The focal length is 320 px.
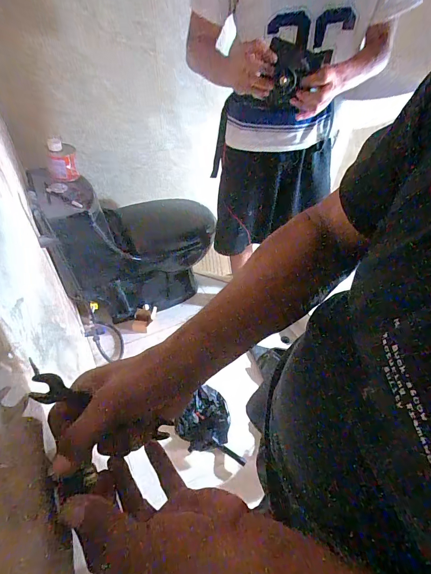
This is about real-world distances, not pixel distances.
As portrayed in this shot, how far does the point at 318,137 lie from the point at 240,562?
3.332ft

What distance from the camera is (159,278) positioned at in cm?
141.1

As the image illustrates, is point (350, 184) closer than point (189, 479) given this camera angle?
Yes

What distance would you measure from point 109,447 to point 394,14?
1.04m

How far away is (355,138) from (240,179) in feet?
3.71

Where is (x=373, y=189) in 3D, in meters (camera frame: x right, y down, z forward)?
(0.158, -0.098, 0.323)

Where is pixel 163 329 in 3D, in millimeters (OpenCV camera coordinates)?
(-244, 202, 1527)

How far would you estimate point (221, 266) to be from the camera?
5.704ft

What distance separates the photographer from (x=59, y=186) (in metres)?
1.08

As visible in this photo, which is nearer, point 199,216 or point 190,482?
point 190,482

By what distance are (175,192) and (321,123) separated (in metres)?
1.03

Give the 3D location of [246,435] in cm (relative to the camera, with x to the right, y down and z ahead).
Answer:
(12.3, 59.5, 130.0)

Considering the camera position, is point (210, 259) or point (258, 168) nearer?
point (258, 168)

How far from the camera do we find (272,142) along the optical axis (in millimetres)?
942

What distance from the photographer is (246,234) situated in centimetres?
121.3

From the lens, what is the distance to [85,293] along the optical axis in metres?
1.24

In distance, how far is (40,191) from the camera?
0.99m

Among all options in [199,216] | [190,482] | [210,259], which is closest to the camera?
[190,482]

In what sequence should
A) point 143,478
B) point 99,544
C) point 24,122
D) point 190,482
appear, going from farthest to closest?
point 190,482 → point 24,122 → point 143,478 → point 99,544

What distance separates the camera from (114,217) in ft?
3.97

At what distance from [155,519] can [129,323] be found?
1.20 m

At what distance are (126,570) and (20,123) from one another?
1.20m

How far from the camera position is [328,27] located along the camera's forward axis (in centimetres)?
76.5
